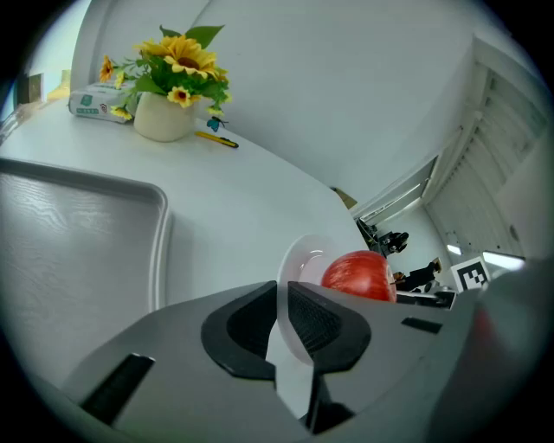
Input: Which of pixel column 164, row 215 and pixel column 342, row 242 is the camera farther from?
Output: Pixel column 342, row 242.
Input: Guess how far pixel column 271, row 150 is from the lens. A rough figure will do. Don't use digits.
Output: Fifty-three centimetres.
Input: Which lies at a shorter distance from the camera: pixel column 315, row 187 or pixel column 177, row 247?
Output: Pixel column 177, row 247.
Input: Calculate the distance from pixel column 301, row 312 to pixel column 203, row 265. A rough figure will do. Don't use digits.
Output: Eleven centimetres.
